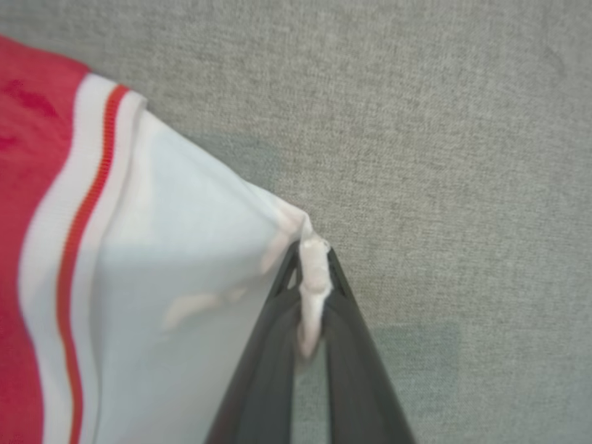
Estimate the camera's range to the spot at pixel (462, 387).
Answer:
The spot at pixel (462, 387) sits about 13.1 centimeters away.
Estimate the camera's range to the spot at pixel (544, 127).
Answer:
The spot at pixel (544, 127) sits about 12.1 centimeters away.
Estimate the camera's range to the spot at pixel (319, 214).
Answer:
The spot at pixel (319, 214) sits about 10.4 centimeters away.
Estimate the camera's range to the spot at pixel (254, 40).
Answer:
The spot at pixel (254, 40) sits about 9.3 centimeters away.
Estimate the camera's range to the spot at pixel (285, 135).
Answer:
The spot at pixel (285, 135) sits about 9.8 centimeters away.
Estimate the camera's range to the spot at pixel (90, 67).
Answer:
The spot at pixel (90, 67) sits about 8.5 centimeters away.
